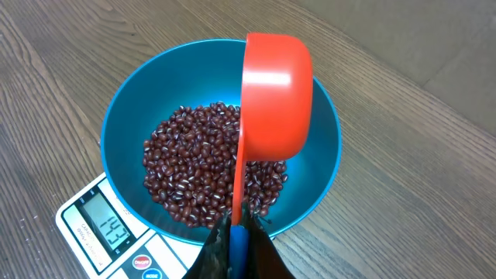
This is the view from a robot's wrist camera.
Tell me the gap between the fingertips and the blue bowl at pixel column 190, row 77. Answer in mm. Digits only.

174

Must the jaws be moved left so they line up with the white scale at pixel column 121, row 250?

yes

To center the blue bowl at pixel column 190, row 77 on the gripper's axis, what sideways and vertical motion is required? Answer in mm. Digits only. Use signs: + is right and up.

[-53, +26]

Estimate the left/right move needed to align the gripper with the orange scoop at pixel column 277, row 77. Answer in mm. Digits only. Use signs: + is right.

+13

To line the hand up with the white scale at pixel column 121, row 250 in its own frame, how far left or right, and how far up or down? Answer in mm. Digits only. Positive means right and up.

[-106, -103]

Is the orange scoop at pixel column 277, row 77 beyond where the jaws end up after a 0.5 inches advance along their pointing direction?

yes

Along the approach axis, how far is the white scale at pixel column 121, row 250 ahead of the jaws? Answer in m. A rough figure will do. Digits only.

0.08

